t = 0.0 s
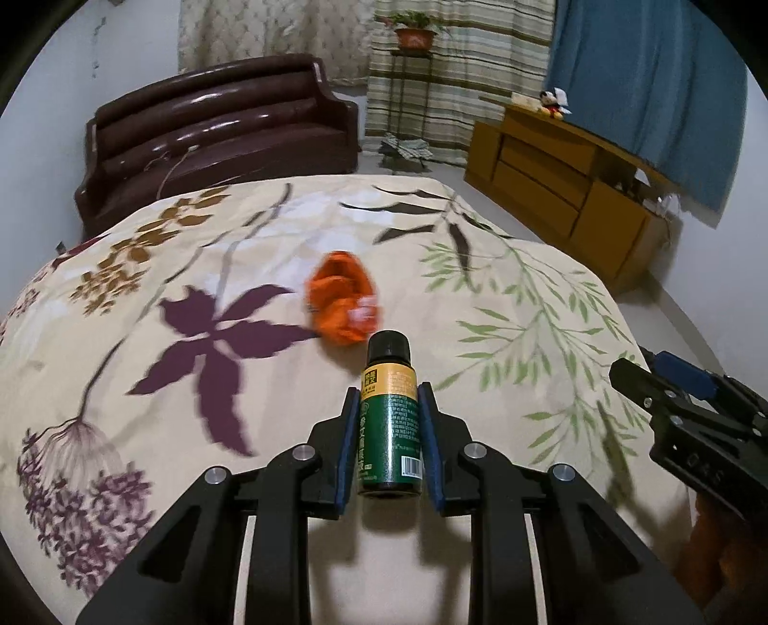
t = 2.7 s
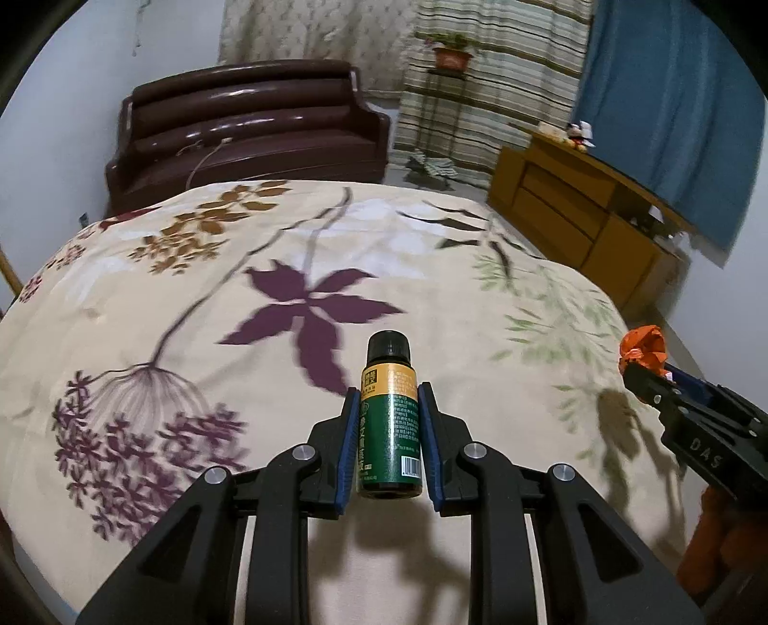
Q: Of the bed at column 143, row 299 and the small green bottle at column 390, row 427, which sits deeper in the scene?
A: The bed
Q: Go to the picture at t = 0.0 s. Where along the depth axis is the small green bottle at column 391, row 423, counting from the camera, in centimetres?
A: 9.8 centimeters
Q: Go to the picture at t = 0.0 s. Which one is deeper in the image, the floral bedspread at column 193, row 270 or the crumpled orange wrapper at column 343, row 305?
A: The floral bedspread
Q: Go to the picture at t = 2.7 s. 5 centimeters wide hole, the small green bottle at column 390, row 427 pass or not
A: Yes
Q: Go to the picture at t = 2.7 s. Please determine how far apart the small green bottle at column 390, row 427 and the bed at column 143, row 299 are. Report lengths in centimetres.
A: 23.9 centimeters
